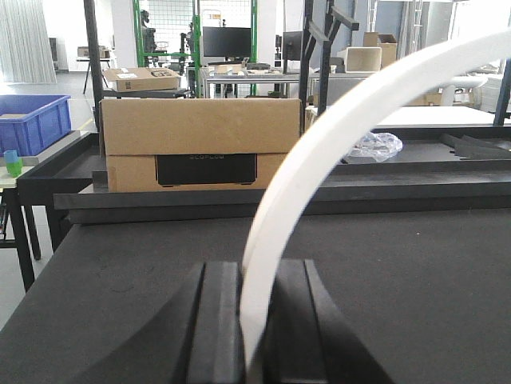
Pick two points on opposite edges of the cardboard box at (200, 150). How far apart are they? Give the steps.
True size ~ 21.4 cm
Edges: (200, 98), (201, 189)
Size in the image = sqrt((201 - 200)**2 + (189 - 98)**2) = 91 px
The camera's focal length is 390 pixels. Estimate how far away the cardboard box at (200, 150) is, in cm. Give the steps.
Distance from the camera = focal length * true size / size in the image = 390 * 21.4 / 91 = 91.7 cm
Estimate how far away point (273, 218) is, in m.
0.08
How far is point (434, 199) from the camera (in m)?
0.99
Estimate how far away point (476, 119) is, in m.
2.22
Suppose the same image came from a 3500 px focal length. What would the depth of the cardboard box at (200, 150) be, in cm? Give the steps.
Distance from the camera = focal length * true size / size in the image = 3500 * 21.4 / 91 = 823.1 cm
